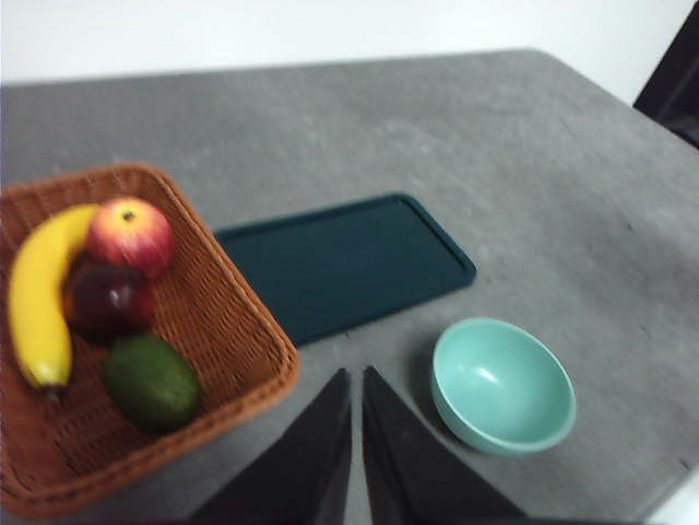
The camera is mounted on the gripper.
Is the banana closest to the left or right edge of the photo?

left

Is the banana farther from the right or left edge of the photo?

right

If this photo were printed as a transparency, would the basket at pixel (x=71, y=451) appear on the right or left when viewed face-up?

left

